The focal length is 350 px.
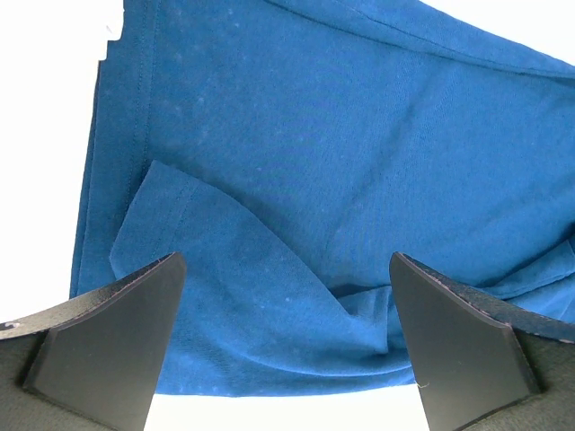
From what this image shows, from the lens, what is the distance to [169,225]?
0.621 ft

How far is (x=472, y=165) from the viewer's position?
27.3cm

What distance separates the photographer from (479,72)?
0.872ft

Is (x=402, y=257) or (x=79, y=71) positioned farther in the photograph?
(x=79, y=71)

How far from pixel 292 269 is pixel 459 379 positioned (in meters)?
0.128

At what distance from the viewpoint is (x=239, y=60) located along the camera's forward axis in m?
0.204

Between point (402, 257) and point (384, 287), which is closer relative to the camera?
point (402, 257)

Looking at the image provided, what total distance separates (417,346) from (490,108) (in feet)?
0.756

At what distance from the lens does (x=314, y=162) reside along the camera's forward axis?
228mm

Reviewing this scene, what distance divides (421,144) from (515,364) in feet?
0.695

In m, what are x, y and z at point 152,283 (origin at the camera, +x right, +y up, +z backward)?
(-0.046, -0.021, -0.117)

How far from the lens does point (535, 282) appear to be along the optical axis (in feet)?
0.963

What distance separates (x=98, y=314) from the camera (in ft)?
0.277

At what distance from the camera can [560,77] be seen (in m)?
0.293

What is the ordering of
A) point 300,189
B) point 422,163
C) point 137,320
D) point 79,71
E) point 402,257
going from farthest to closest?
1. point 422,163
2. point 300,189
3. point 79,71
4. point 402,257
5. point 137,320

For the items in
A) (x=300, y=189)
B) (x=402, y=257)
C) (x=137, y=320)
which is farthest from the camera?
(x=300, y=189)

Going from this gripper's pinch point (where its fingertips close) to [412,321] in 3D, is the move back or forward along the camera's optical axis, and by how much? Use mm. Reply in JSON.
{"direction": "back", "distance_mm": 26}

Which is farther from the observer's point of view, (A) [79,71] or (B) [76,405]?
(A) [79,71]

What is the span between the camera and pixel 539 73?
0.281 m

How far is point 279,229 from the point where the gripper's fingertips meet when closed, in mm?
76

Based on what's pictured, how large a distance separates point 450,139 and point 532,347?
0.230 m

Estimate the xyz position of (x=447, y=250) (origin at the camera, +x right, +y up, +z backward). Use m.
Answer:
(0.123, -0.023, -0.273)

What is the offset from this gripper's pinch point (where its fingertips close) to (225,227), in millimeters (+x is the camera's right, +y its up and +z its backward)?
(-35, 13, -53)

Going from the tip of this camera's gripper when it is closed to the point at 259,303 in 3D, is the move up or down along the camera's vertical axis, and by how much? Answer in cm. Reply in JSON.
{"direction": "down", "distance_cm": 3.3}

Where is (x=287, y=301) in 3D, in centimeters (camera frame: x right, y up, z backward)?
(-0.1, -4.9, -21.4)

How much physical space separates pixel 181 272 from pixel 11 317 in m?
0.105

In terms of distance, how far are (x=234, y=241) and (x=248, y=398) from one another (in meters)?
0.107
